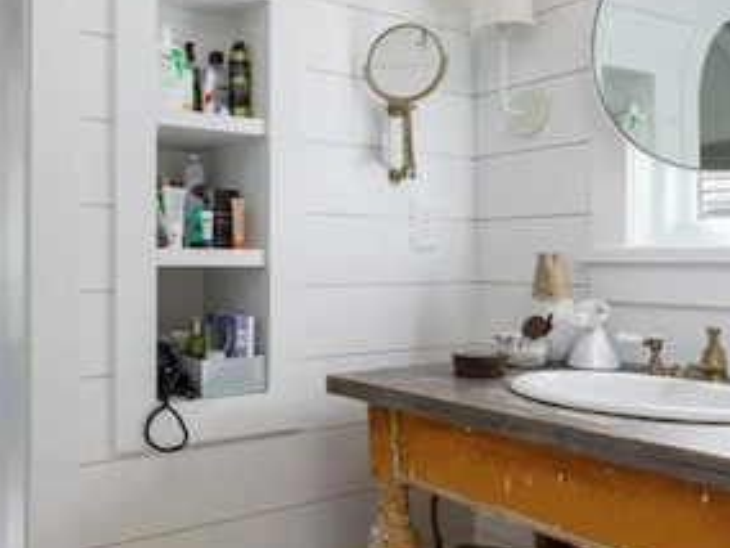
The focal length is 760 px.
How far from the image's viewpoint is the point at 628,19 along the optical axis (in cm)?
196

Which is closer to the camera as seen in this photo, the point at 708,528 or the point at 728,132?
the point at 708,528

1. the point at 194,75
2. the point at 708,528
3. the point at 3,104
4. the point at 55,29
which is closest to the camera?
the point at 708,528

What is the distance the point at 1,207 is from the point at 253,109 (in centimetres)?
83

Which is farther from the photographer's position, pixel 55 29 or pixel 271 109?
pixel 271 109

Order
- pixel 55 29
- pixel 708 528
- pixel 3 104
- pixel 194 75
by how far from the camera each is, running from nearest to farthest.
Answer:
pixel 708 528 → pixel 55 29 → pixel 194 75 → pixel 3 104

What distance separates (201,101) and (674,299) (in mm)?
1200

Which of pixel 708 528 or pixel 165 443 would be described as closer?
pixel 708 528

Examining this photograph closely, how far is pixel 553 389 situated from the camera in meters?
1.62

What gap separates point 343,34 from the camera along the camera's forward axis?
6.55ft

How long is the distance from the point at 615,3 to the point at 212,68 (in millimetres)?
991

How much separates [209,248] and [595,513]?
100 centimetres

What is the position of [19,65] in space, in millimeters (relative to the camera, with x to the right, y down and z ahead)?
(-786, -474, 1627)

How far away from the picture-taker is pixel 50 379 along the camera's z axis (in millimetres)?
1497

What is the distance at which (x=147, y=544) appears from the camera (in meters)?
1.65

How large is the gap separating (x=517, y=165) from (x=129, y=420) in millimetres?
1264

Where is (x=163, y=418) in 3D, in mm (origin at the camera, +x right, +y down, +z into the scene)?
(-458, 323, 1666)

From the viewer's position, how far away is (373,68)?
2033mm

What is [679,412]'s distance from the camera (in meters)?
1.29

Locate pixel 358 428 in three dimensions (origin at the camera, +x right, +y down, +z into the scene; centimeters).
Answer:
(-3, 41, 206)

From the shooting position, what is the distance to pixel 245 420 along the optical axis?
181 centimetres

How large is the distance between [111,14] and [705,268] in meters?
1.43

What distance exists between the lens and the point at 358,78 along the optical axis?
2028mm
